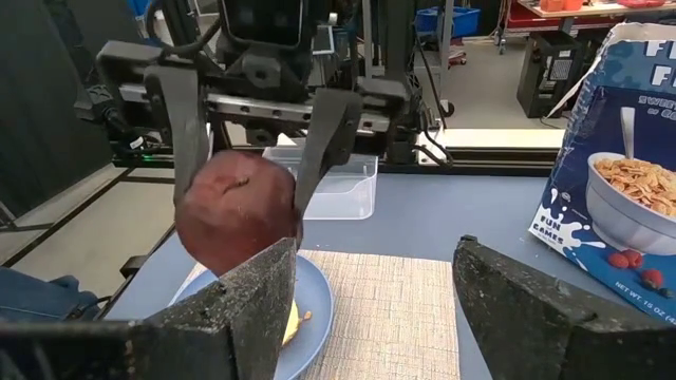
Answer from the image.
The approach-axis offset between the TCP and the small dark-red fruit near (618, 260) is 9 inches.
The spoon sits 14 inches from the gripper's fingertips.
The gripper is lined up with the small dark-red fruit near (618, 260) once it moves 12 inches right and 6 inches down.
